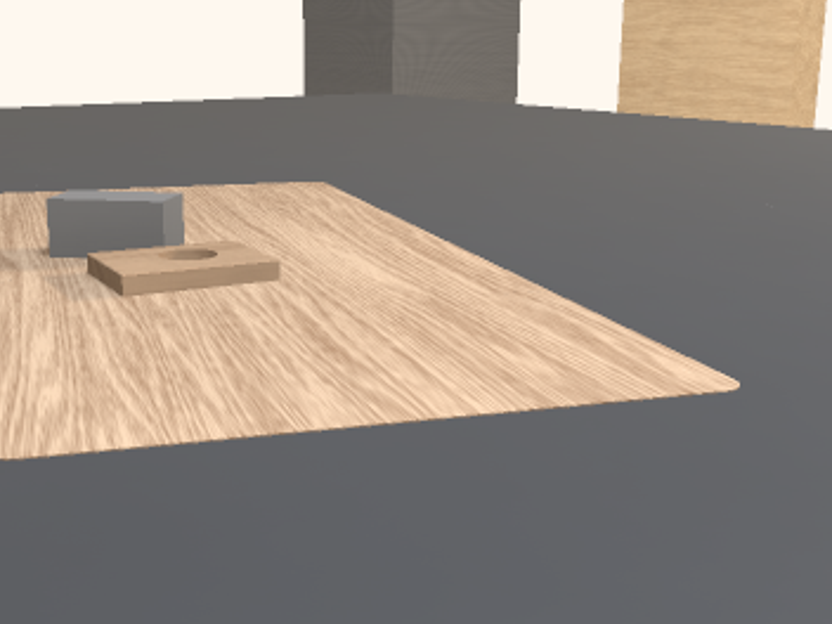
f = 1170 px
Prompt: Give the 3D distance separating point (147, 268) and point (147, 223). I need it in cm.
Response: 7 cm

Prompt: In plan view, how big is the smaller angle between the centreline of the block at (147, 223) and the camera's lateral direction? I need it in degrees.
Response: 7 degrees

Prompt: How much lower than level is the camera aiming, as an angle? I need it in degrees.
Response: 14 degrees

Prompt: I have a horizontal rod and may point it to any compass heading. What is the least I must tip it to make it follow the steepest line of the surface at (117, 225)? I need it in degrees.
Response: 90 degrees

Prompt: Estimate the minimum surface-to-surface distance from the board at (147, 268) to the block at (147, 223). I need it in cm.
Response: 1 cm

